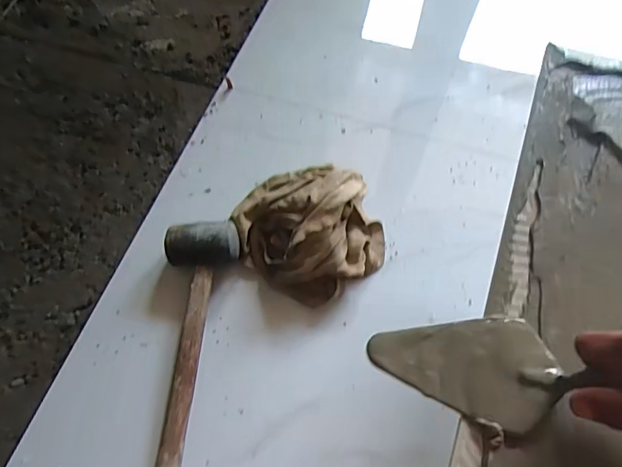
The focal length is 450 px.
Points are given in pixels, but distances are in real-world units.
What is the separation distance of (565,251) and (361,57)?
46.8 cm

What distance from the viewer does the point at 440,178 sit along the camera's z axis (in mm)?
625

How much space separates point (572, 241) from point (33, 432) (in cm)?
56.8

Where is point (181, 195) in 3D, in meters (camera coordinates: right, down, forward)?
(-0.175, -0.051, 0.607)

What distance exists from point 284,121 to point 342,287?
276mm

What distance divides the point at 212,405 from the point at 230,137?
1.192 feet

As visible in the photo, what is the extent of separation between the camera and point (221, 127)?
2.148ft

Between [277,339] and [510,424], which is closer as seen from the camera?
[510,424]

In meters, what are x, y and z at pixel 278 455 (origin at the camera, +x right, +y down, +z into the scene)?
(-0.034, 0.235, 0.474)

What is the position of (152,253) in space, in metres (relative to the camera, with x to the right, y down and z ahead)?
(-0.200, 0.025, 0.565)

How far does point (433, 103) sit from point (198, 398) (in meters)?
0.52

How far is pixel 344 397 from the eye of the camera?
1.634 feet

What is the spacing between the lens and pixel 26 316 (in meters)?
0.54

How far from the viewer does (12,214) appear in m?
0.59

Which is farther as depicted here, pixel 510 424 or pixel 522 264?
pixel 522 264

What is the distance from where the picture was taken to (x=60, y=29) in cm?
77.0

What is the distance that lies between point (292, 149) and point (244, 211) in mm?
147

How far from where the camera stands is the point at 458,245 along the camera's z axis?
1.898ft

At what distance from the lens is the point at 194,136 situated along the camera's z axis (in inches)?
25.58

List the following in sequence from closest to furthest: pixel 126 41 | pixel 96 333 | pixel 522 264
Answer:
1. pixel 522 264
2. pixel 96 333
3. pixel 126 41

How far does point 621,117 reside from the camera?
0.43 meters

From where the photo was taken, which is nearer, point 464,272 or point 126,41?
point 464,272

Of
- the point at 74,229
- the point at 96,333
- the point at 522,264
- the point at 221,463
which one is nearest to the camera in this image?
the point at 522,264
